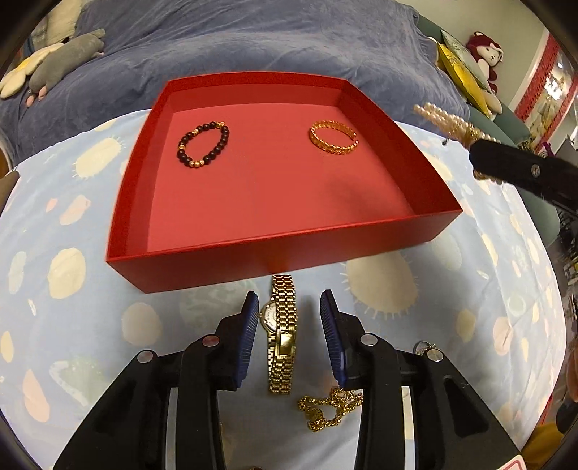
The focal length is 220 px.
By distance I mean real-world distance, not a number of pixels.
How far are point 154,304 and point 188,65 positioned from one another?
681 mm

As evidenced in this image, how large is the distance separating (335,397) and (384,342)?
0.07m

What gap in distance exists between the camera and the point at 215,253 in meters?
0.10

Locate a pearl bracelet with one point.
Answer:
[444,121]

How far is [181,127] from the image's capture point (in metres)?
0.21

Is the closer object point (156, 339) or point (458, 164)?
point (156, 339)

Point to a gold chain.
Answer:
(331, 407)

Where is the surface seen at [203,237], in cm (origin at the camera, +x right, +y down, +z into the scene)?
(-6.1, -0.4, 15.0)

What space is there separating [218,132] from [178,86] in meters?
0.09

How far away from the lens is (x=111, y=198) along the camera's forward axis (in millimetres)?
148

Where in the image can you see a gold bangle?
(333, 137)

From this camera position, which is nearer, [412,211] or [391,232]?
[391,232]

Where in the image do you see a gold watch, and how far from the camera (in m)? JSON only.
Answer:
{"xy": [283, 333], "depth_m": 0.116}

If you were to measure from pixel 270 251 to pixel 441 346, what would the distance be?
154mm

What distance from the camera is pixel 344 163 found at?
8.47 inches

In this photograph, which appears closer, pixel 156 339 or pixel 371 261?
pixel 156 339

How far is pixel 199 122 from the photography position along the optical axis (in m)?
0.22

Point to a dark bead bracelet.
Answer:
[203, 148]

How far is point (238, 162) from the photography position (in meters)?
0.19

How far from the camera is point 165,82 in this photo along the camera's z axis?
46.1cm

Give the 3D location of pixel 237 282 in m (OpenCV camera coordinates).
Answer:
(-0.034, 0.025, 0.138)

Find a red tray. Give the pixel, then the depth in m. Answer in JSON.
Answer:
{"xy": [253, 250], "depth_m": 0.107}

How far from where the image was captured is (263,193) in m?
0.18
